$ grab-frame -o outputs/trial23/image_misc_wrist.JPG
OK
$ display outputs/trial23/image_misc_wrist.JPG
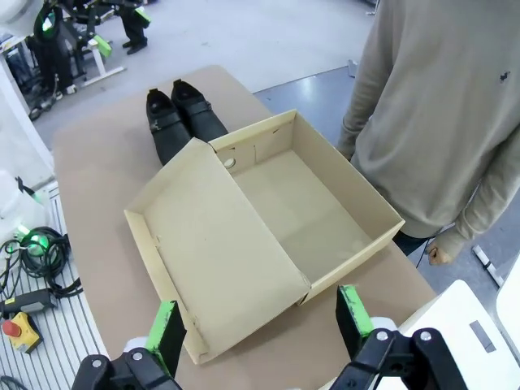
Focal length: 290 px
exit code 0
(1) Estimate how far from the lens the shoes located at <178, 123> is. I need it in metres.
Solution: 0.647 meters.
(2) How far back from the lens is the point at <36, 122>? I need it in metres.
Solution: Roughly 2.126 meters from the viewpoint.
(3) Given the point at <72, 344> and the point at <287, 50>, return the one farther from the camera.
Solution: The point at <287, 50>.
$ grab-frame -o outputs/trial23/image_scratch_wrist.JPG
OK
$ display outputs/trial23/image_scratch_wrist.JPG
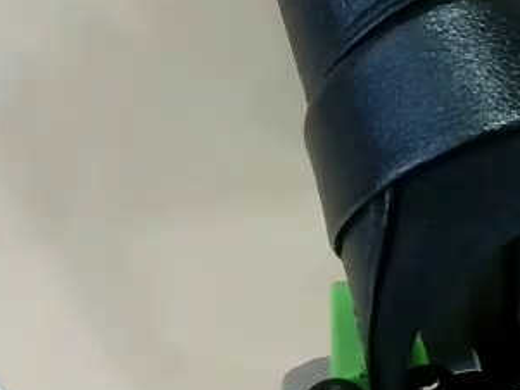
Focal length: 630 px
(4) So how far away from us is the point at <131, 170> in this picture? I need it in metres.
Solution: Looks like 0.385 meters.
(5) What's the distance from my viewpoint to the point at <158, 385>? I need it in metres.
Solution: It's roughly 0.482 meters from the lens.
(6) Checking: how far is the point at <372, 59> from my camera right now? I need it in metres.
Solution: About 0.094 meters.
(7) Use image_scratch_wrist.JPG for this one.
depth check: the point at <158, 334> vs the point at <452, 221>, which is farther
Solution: I'd go with the point at <158, 334>.
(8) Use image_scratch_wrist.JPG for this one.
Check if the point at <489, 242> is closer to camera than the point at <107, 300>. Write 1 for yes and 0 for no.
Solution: 1
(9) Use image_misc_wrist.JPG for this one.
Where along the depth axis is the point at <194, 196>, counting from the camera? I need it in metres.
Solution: The camera is 0.533 meters from the point at <194, 196>.
